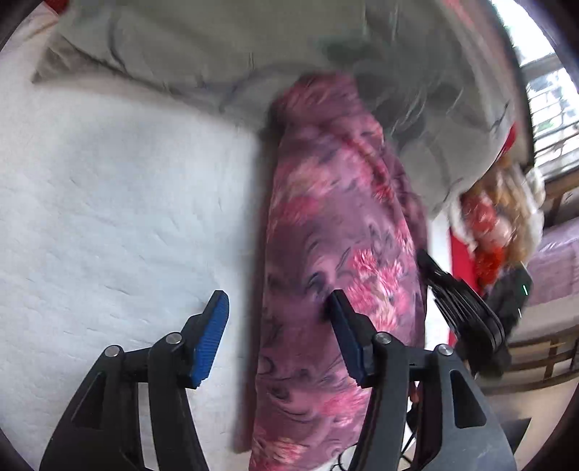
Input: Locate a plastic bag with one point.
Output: Not in frame.
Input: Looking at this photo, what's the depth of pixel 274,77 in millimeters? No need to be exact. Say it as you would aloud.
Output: One hundred fifty-one millimetres.
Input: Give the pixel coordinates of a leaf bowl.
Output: Not in view.
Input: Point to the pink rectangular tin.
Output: Not visible.
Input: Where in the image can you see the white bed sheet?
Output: 109,203
